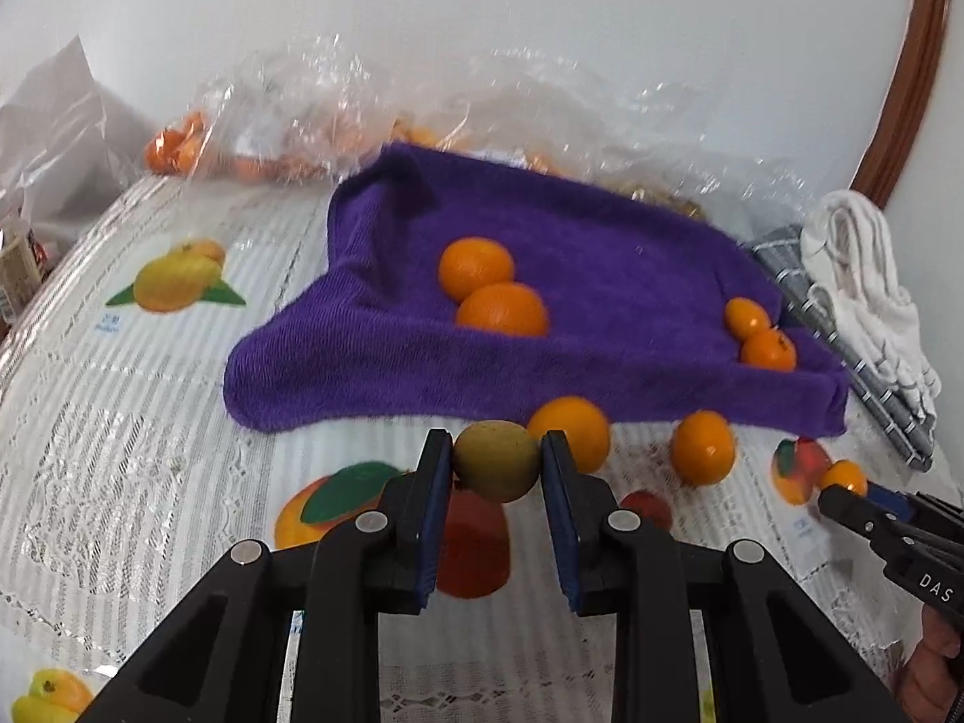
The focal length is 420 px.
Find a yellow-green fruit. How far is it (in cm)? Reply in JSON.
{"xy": [496, 457], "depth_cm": 11.1}
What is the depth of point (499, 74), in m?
0.332
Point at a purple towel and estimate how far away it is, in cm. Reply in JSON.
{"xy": [635, 286], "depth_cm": 29.3}
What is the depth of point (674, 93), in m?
0.328
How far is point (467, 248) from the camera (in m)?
0.213
